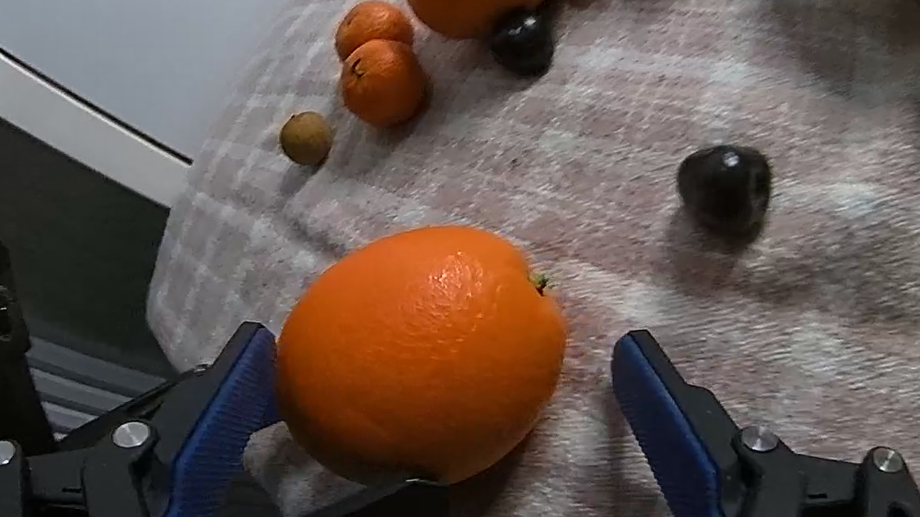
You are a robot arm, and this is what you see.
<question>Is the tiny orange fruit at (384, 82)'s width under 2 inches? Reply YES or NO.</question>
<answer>YES</answer>
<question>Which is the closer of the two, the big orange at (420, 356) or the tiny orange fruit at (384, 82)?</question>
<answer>big orange</answer>
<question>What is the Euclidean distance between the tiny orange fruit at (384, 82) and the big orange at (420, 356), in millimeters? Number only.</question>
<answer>134</answer>
